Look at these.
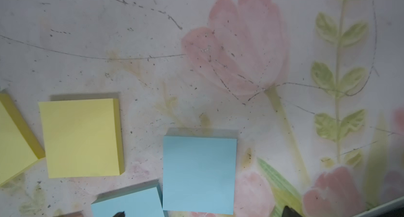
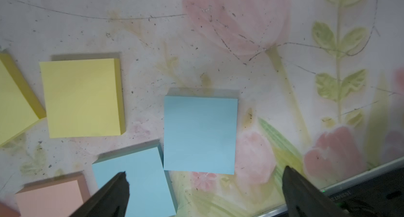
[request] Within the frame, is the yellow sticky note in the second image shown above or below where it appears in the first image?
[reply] above
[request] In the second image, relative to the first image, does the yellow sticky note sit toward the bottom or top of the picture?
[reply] top
